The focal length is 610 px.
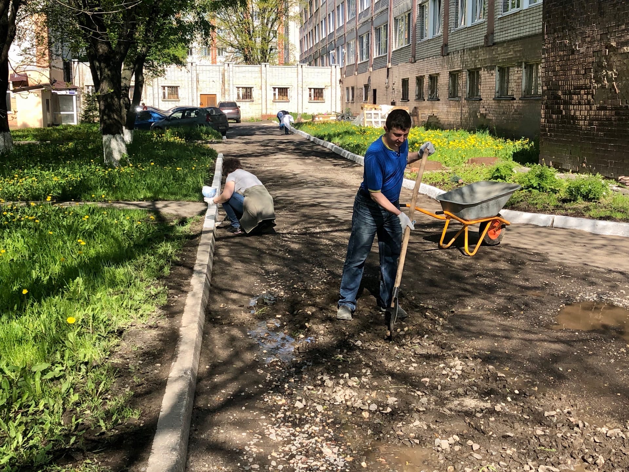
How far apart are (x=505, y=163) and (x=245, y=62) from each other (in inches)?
1992

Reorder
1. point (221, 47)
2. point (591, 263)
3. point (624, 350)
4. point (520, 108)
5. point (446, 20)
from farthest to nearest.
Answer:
point (221, 47) → point (446, 20) → point (520, 108) → point (591, 263) → point (624, 350)

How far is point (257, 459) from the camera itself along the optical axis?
3.21 meters

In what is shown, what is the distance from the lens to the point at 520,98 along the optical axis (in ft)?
65.9

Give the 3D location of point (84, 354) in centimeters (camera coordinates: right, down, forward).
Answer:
(-152, 78, 402)

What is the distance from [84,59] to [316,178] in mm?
16877

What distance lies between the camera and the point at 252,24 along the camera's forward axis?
55719 mm

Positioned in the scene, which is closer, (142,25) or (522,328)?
(522,328)

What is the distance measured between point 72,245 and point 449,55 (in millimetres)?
22992

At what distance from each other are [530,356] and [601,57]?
9601 mm

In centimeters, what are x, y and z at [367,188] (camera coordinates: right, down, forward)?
(44, -39, 501)

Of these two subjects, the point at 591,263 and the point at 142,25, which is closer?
the point at 591,263

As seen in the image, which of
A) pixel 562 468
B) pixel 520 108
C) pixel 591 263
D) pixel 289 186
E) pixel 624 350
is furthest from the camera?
pixel 520 108

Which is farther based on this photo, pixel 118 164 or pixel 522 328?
pixel 118 164

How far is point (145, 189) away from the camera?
35.6 ft

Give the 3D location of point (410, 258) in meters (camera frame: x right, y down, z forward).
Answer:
(1.12, 0.27, 7.14)

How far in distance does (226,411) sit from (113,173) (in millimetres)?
9357

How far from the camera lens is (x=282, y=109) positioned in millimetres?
55812

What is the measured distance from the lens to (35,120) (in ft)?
114

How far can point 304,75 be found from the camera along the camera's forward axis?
55281 millimetres

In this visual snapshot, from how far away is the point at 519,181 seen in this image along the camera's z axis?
1103 cm

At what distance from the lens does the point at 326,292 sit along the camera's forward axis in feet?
19.4

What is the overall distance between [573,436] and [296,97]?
54026mm
